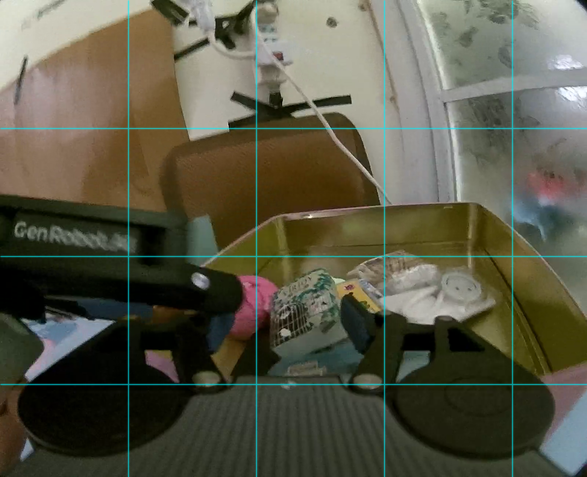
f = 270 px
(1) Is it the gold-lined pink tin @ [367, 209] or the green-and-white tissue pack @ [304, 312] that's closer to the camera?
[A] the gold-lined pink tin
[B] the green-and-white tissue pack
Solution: [B]
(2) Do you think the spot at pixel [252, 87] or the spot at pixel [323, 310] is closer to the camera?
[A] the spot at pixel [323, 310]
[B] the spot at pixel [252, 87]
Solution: [A]
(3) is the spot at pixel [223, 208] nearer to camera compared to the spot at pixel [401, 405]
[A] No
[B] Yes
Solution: [A]
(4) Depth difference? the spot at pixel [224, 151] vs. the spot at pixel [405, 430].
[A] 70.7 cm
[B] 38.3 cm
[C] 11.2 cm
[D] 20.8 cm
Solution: [B]
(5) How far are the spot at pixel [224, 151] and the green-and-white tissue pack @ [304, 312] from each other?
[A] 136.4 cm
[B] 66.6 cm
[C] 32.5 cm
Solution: [C]
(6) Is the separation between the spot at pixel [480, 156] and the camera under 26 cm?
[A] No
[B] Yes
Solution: [A]
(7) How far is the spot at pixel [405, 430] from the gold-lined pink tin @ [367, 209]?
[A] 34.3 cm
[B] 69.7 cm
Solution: [A]
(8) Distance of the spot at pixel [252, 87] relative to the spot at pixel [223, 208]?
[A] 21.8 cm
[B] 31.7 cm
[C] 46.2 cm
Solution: [A]
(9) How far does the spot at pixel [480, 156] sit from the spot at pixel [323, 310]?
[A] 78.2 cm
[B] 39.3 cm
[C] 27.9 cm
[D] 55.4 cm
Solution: [B]
